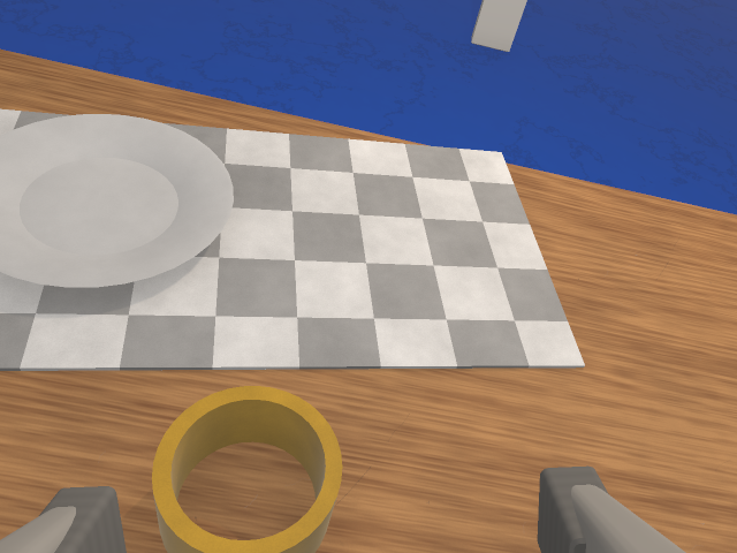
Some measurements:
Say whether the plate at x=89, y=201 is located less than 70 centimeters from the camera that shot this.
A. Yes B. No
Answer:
A
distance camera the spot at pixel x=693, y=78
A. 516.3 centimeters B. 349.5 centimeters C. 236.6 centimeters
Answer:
C
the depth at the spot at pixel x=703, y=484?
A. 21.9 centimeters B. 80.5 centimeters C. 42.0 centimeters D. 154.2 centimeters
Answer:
C
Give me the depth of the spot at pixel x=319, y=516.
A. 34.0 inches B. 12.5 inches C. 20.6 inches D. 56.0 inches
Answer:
B
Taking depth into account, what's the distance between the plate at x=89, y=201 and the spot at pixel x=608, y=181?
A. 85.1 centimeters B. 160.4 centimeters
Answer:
B
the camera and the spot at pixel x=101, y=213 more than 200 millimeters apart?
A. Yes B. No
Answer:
A
